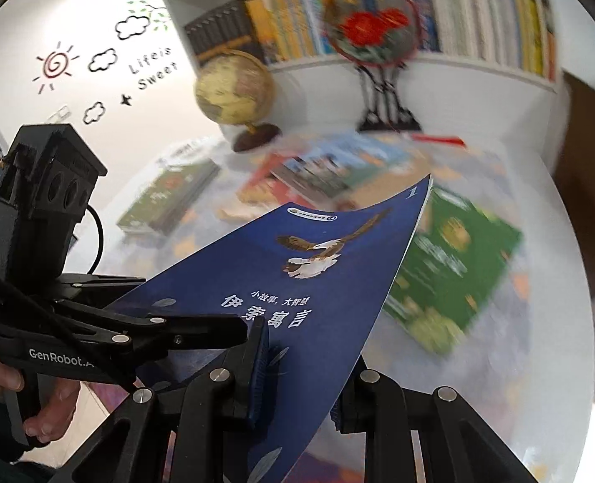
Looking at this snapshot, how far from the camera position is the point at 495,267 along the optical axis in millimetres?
237

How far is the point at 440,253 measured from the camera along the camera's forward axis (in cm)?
27.4

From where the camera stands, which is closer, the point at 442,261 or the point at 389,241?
the point at 389,241

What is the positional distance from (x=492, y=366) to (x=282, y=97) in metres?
0.719

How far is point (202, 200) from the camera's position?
49.1 cm

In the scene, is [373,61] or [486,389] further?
[373,61]

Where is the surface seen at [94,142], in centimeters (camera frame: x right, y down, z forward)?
(-128.0, -67.0, 118.0)

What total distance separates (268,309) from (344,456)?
15.3cm

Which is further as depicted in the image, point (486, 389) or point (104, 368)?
point (486, 389)

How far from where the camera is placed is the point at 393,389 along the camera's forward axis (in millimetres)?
70

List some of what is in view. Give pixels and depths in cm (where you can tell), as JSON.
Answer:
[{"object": "darker green book", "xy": [167, 199], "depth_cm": 47.1}, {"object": "round red-flower fan", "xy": [375, 28]}, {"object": "white bookshelf", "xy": [487, 67]}]

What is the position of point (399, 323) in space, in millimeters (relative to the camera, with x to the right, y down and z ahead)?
(102, 80, 234)

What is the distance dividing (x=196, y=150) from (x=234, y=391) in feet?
2.752

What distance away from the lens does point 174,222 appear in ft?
1.526

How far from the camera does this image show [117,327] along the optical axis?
0.272 ft

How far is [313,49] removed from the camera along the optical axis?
52.4 centimetres

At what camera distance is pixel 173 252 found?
1.321 ft

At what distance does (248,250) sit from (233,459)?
0.163m
